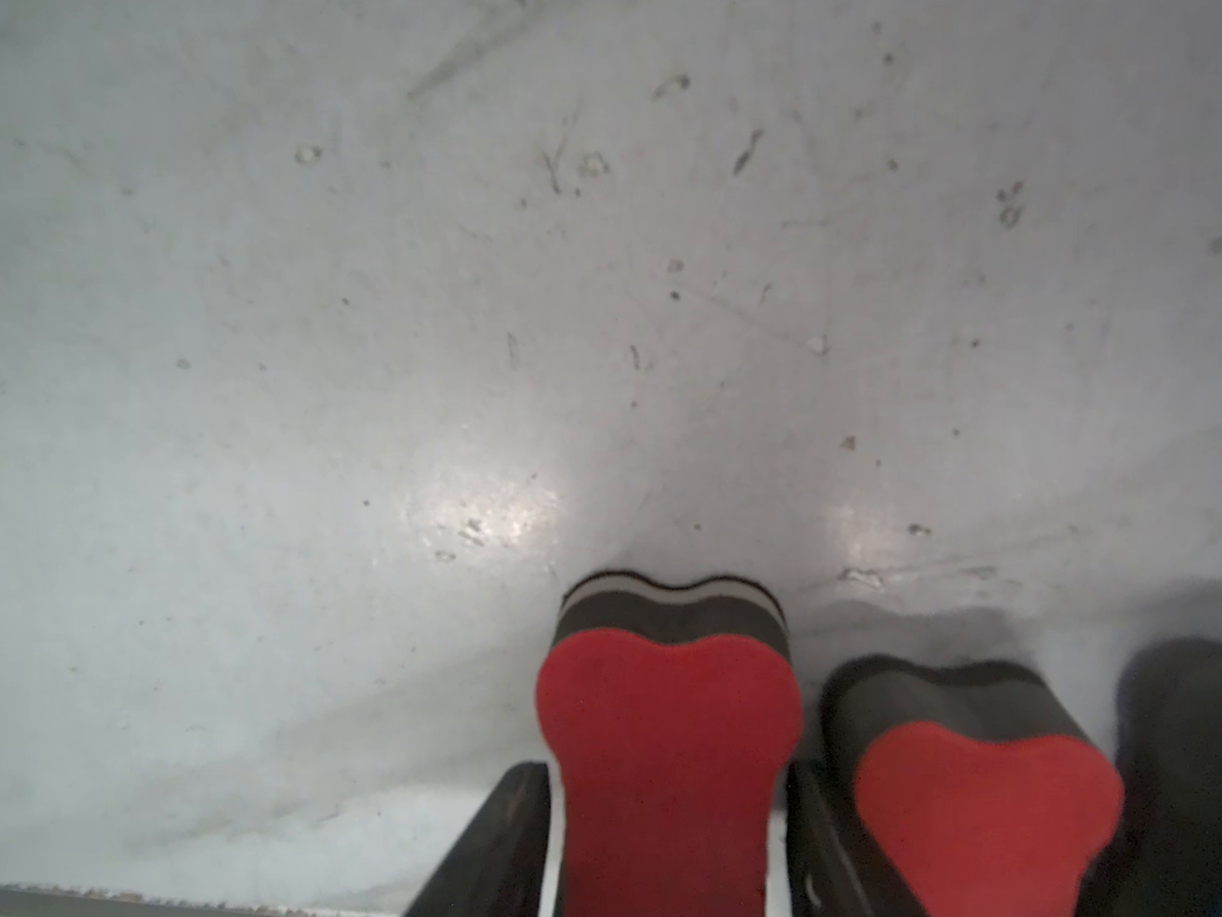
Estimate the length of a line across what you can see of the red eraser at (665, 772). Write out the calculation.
Real span ≈ 3.2 cm
Endpoints: (560, 772), (779, 772)
Span in the image = 779 - 560 = 219 px
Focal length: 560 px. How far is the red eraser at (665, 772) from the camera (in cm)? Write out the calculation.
Depth = focal length × real span / span in the image = 560 × 3.2 / 219 = 8.2 cm
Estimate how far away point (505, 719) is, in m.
0.104
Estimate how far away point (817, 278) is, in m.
0.079
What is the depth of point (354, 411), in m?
0.089
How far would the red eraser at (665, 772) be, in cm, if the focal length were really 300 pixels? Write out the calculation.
Depth = focal length × real span / span in the image = 300 × 3.2 / 219 = 4.4 cm
